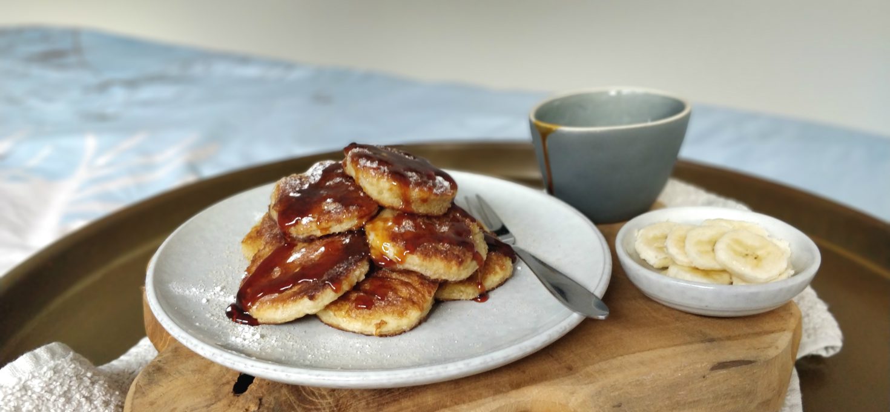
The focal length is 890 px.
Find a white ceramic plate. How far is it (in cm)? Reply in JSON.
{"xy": [359, 357], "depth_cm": 41.8}
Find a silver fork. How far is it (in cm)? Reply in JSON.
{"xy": [540, 268], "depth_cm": 48.1}
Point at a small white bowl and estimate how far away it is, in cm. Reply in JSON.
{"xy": [709, 292], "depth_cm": 44.4}
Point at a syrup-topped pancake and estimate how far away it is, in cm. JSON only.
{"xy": [302, 277], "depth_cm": 43.8}
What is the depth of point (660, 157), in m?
0.570
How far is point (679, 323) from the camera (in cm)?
45.6
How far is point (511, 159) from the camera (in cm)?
77.0
